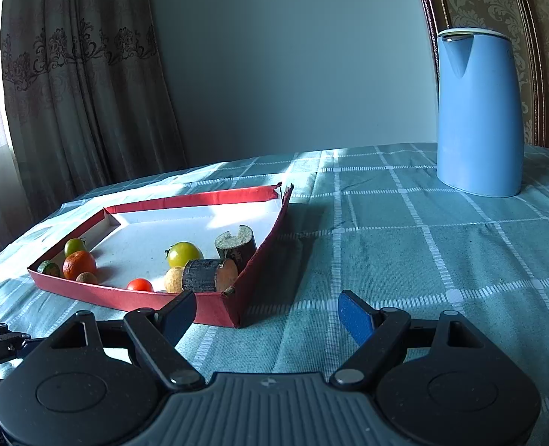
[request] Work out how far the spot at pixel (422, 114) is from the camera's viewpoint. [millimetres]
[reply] Around 860 millimetres.
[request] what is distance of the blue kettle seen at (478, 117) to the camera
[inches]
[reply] Around 10.7 inches.
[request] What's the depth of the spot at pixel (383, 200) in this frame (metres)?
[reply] Around 0.334 metres.
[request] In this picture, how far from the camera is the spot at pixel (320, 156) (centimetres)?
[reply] Around 58.0 centimetres.
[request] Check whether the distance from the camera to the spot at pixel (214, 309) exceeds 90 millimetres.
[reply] Yes.
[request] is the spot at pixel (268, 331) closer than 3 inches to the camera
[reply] No.
